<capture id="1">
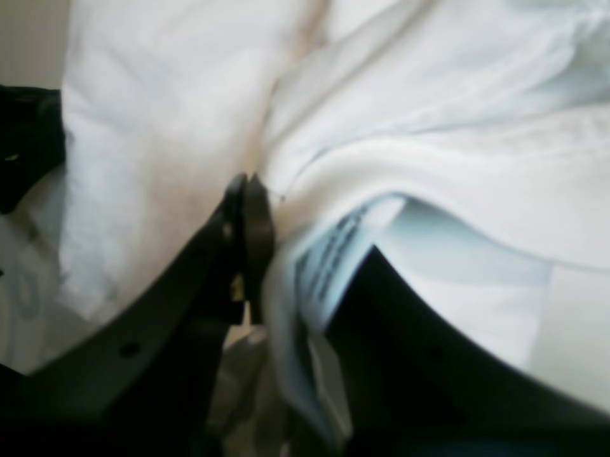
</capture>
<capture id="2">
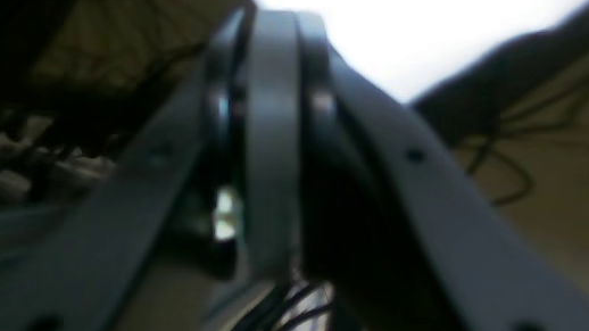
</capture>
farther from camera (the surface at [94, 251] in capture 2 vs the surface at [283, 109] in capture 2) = surface at [283, 109] in capture 2
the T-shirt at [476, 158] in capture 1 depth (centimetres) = 14
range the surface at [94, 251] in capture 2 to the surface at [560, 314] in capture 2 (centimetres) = 5
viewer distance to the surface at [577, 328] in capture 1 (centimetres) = 15
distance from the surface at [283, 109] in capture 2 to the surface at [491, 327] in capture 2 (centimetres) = 5
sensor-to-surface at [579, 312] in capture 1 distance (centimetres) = 15
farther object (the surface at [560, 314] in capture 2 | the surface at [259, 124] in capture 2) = surface at [259, 124] in capture 2
